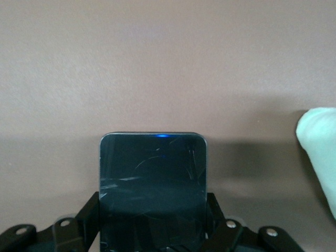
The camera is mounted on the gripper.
[request] Does the gap between the lens and the black phone seen at x=153, y=179 exceed 30 cm? True or false?
[reply] false
[request] Does the gap between the lens and point x=292, y=161 exceed 30 cm? True or false?
[reply] false
[request] Does the gap between the lens and point x=150, y=229 exceed 7 cm? True or false?
[reply] true
[request] Does the gap between the lens and point x=197, y=131 exceed 29 cm? True or false?
[reply] false
